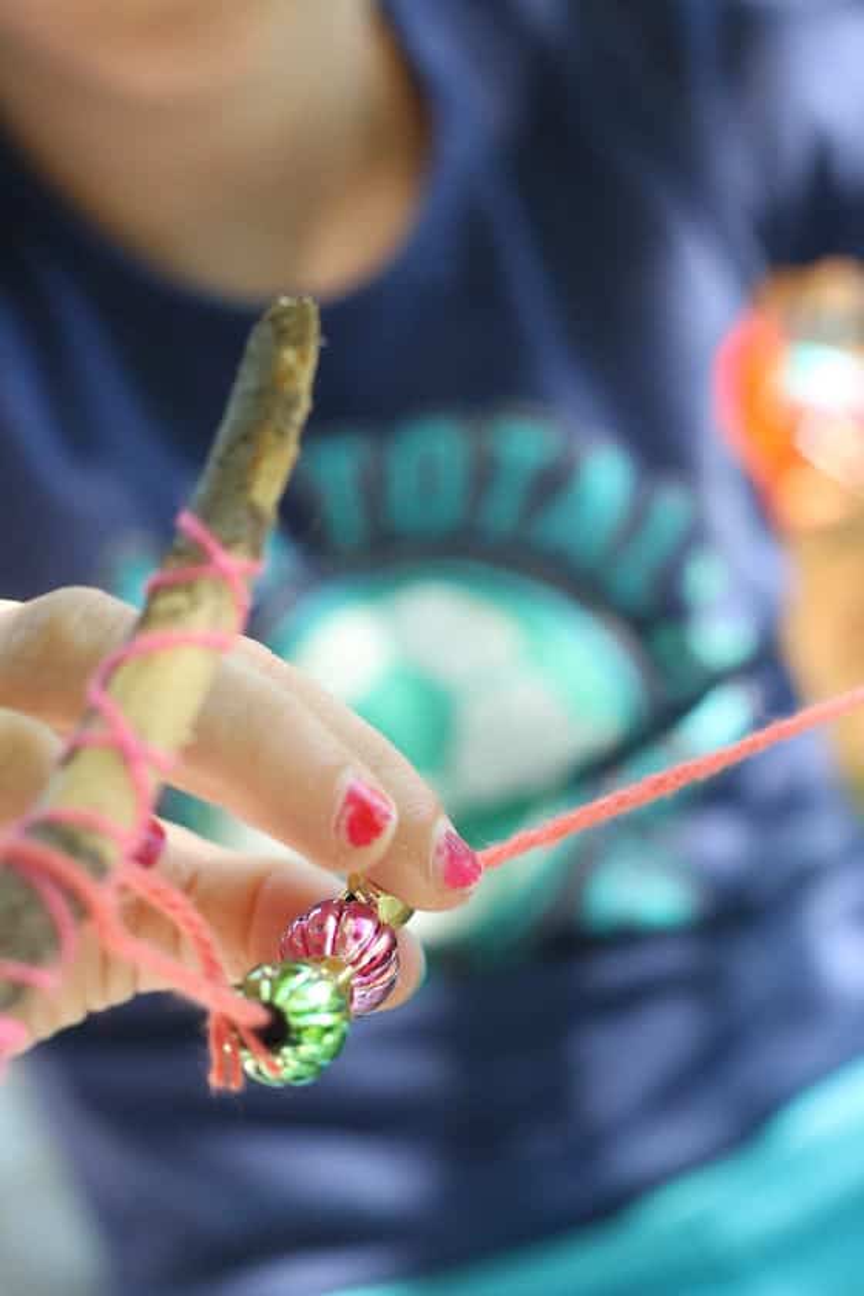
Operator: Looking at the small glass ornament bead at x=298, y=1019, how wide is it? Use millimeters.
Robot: Around 15 millimeters, I'd say.
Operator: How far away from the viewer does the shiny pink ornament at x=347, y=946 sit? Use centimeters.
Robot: About 30.8 centimeters.
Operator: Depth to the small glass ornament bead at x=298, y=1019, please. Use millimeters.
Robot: The depth is 291 millimeters.
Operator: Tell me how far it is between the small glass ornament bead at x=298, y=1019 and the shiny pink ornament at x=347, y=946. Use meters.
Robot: Around 0.019 meters.
